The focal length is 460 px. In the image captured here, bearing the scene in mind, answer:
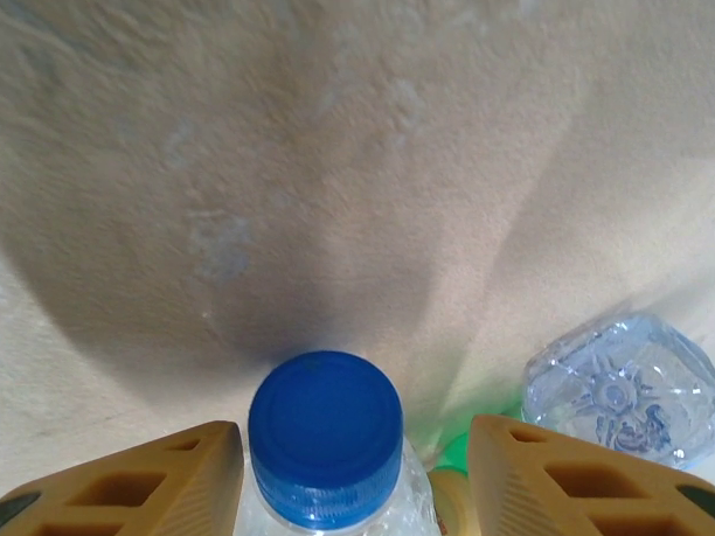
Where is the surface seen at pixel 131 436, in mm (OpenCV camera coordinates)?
(-50, 37, 99)

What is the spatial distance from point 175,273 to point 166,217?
11mm

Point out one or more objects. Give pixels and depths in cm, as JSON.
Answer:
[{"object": "blue-capped bottle", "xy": [326, 437], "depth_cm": 8.0}]

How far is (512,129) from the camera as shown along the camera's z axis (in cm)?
7.4

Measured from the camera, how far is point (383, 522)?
9.8 cm

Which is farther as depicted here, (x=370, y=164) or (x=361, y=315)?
(x=361, y=315)

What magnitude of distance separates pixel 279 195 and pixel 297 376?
3.9 cm

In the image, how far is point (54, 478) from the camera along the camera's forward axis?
6.7 cm

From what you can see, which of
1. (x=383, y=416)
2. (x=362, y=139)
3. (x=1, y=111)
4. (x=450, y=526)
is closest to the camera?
(x=1, y=111)

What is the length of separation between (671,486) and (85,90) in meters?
0.087

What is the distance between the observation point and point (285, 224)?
7.0cm

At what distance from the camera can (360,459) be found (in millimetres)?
79

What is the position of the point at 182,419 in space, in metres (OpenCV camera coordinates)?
(-0.040, 0.035, 0.103)

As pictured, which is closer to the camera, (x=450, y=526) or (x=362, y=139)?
(x=362, y=139)

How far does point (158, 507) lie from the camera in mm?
60

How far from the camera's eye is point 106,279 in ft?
0.209

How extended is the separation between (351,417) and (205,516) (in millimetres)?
29

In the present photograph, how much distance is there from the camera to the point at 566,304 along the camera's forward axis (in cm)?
14.4
